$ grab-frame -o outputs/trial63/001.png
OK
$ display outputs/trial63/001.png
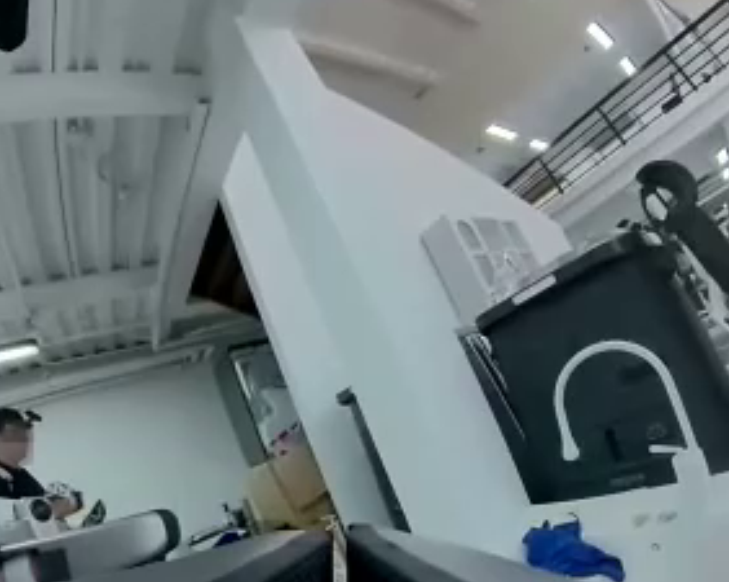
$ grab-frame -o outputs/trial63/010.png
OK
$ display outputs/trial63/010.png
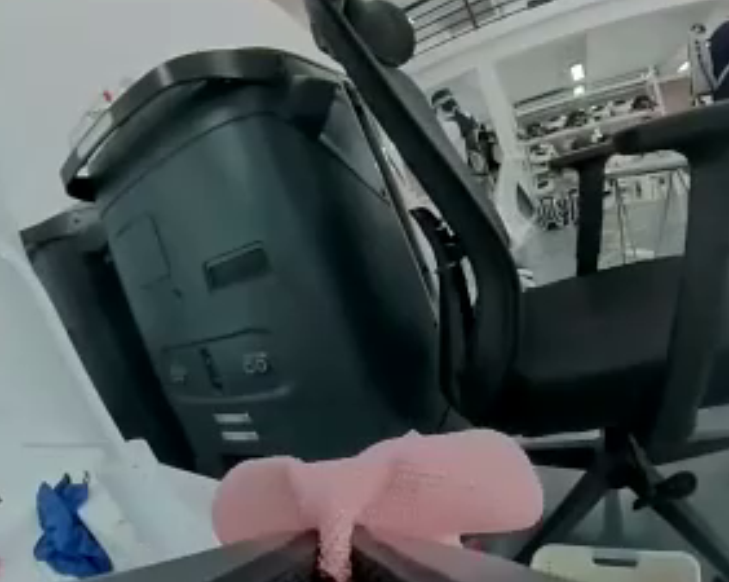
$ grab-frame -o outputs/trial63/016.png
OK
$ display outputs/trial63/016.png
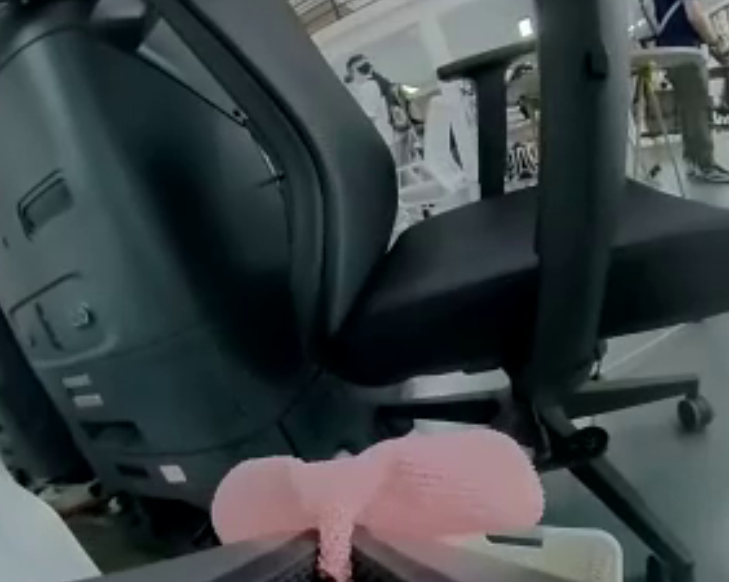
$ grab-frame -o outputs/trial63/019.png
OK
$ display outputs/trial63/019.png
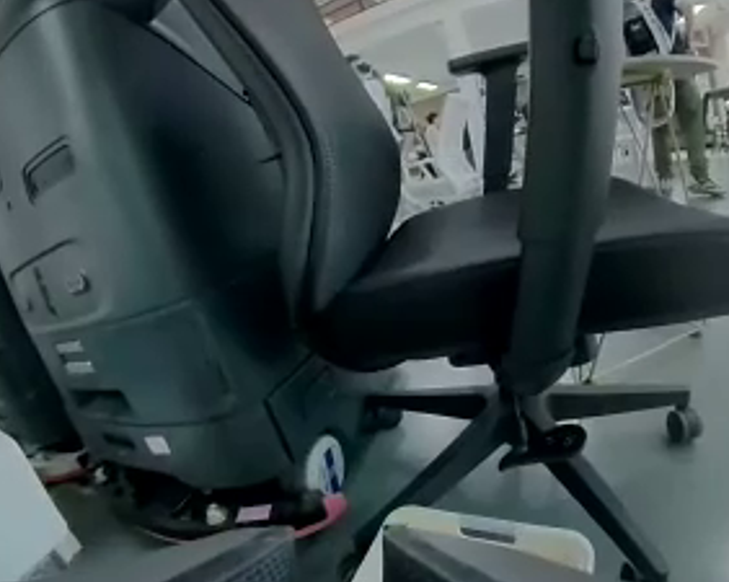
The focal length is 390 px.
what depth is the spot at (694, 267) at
0.9ft
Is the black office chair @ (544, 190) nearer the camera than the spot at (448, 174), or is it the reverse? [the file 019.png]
the black office chair @ (544, 190)
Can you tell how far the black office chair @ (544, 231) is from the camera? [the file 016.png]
0.9ft
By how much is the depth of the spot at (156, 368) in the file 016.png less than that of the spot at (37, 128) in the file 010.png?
2.2ft
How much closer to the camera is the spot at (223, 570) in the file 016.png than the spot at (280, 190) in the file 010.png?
1.7ft
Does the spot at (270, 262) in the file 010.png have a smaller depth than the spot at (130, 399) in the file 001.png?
yes
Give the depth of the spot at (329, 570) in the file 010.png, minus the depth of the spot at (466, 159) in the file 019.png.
-7.2ft
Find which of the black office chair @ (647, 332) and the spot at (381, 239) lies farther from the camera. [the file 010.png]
the spot at (381, 239)
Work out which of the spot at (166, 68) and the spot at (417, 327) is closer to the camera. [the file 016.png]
the spot at (417, 327)
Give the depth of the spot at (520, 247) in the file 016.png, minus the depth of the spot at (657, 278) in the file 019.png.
0.3ft
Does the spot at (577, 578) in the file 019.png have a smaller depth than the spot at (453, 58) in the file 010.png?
yes
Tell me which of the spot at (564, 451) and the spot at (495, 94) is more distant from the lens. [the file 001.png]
the spot at (495, 94)
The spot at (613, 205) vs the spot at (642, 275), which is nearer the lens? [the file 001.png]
the spot at (642, 275)
